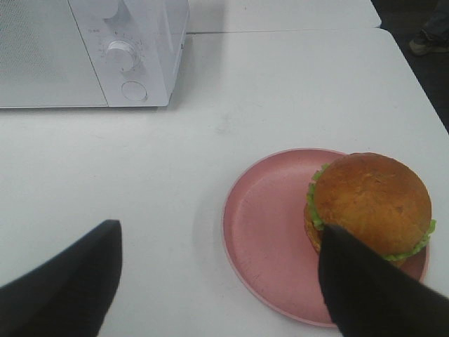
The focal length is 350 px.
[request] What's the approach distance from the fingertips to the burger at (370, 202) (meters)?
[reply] Approximately 0.155 meters.
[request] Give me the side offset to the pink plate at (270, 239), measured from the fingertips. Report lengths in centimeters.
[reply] Roughly 5.4 centimeters right.
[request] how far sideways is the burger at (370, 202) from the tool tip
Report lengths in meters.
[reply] It comes to 0.124 meters right.
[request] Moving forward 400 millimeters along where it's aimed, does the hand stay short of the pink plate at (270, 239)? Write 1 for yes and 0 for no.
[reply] 0
